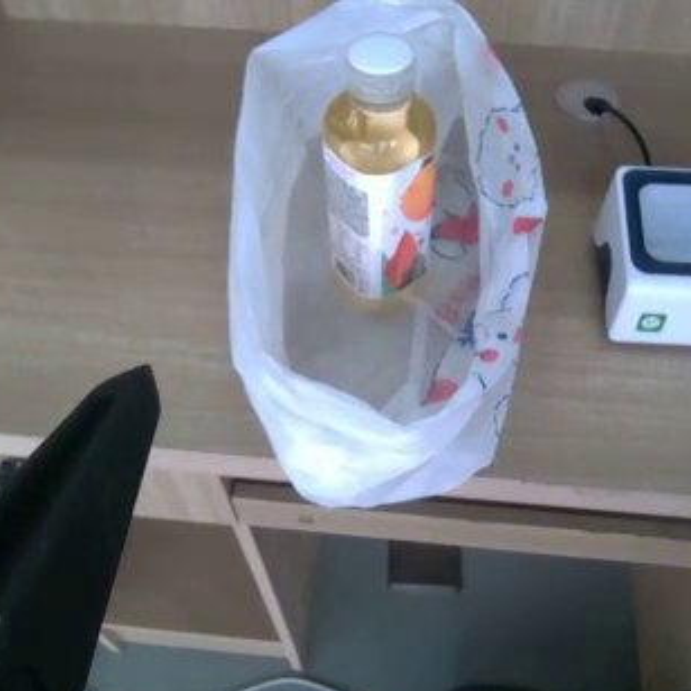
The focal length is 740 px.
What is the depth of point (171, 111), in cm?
63.0
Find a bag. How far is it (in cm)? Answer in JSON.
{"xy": [382, 427], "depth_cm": 36.6}
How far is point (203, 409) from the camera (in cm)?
46.8
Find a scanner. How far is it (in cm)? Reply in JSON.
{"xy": [680, 254], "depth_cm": 46.7}
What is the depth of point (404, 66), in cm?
37.9
